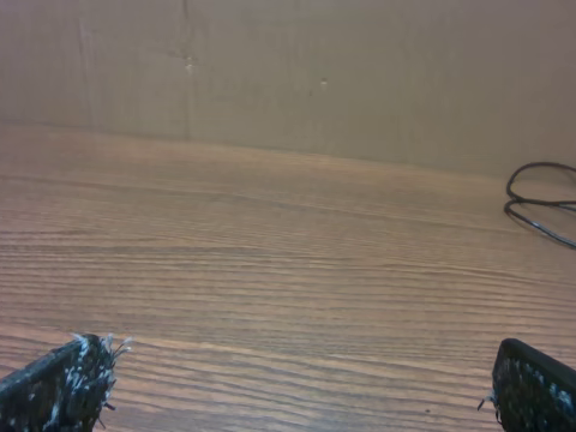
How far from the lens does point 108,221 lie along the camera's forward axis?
1.358 feet

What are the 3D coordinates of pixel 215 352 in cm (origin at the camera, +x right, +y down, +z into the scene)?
(-5.2, 9.9, 28.6)

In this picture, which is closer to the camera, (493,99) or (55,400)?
(55,400)

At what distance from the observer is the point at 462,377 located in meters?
0.28

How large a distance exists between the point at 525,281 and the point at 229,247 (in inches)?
11.87

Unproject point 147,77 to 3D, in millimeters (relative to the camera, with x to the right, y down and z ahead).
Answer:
(-204, -201, 571)

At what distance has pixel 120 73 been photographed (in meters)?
0.57

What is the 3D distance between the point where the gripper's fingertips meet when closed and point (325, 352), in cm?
21.1

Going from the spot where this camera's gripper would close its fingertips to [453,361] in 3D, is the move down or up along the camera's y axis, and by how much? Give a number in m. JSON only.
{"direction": "down", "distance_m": 0.078}

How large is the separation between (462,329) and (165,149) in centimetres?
45.6

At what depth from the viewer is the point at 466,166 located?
23.98 inches

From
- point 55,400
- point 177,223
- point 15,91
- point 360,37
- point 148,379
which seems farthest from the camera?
point 15,91

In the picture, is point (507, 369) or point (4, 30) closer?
point (507, 369)

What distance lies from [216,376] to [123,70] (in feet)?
1.56

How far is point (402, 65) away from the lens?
1.762 ft

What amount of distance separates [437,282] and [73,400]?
0.35 meters

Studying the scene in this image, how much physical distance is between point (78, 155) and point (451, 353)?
51.0 centimetres

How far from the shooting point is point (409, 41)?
1.708 feet

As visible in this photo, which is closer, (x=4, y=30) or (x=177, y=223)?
(x=177, y=223)

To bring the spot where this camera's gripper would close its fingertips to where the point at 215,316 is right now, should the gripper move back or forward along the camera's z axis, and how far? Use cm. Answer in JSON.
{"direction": "forward", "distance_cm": 22.0}

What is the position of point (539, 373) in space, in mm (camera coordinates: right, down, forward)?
(50, 32, 75)

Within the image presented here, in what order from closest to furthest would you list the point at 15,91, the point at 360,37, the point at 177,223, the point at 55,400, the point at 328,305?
the point at 55,400 → the point at 328,305 → the point at 177,223 → the point at 360,37 → the point at 15,91

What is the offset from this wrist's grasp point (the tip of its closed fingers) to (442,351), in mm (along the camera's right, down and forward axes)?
(118, 72, 207)

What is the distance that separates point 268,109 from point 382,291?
0.34 metres

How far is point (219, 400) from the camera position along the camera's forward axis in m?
0.26

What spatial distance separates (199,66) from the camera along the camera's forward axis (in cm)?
55.8

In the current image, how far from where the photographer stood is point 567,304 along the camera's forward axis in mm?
361
